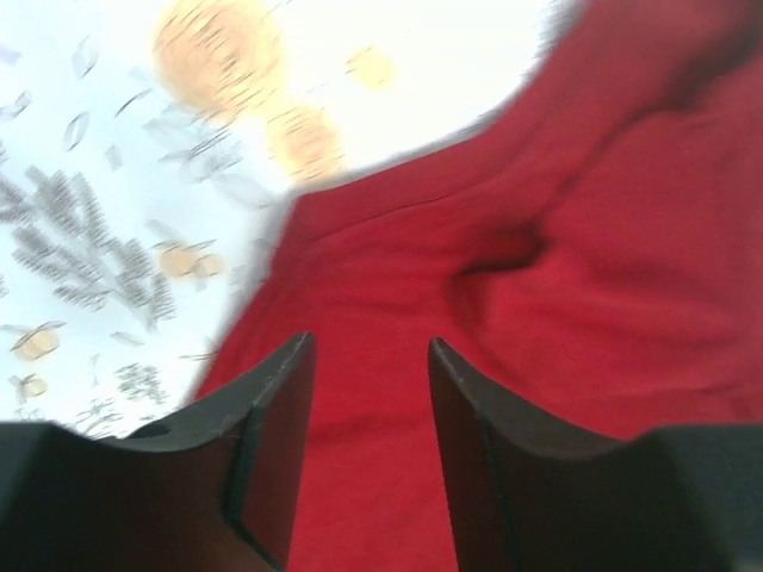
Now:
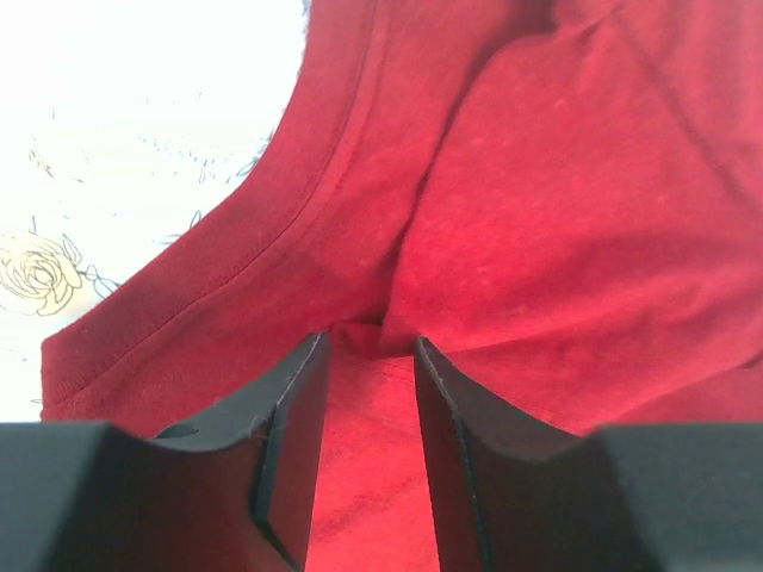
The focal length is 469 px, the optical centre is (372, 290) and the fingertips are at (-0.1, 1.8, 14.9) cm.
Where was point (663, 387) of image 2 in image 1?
[659, 386]
